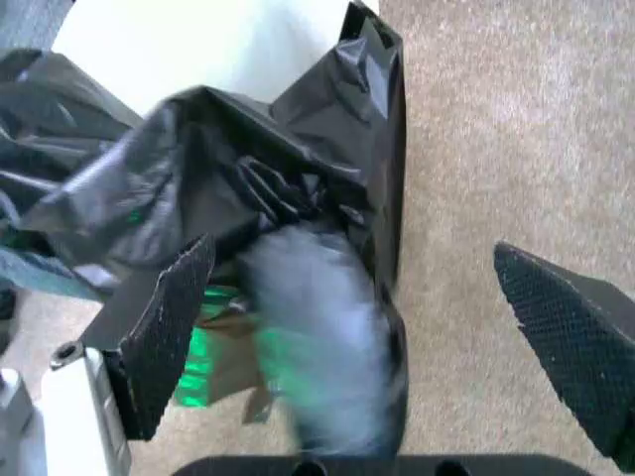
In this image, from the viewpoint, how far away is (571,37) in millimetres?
447

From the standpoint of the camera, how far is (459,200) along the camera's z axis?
0.420m

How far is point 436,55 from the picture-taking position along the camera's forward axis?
1.591 feet

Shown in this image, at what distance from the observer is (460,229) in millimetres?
410

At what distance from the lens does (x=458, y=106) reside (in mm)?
455

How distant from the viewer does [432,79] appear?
1.561 ft

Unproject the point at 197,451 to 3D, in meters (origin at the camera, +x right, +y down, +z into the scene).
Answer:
(-0.152, 0.206, 0.413)

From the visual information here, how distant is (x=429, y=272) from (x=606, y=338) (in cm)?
34.5

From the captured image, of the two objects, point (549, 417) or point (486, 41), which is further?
point (486, 41)

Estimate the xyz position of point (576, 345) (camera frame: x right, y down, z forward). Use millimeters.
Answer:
(65, 20, 80)

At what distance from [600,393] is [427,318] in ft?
1.082

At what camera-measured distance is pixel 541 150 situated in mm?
414

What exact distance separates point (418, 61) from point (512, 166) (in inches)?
7.06

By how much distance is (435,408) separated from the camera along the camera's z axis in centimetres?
36.5

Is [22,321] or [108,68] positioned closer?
[108,68]

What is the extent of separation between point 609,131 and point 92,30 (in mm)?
572

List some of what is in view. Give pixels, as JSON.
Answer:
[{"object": "bag", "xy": [267, 178]}]

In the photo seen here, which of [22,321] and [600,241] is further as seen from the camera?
[22,321]
